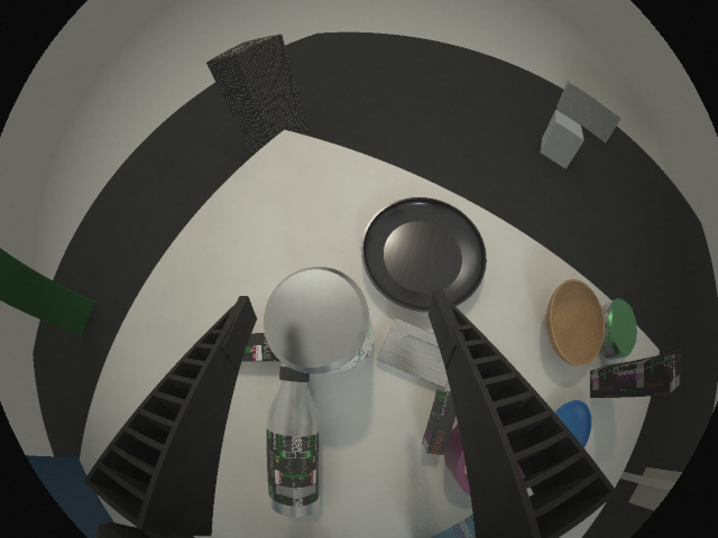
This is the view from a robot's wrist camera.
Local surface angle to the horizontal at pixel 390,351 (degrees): 0
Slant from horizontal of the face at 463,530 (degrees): 90
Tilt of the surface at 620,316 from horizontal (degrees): 0
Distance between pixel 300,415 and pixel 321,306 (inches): 4.4
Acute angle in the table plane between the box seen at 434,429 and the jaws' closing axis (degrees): 73
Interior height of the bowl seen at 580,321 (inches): 1.2
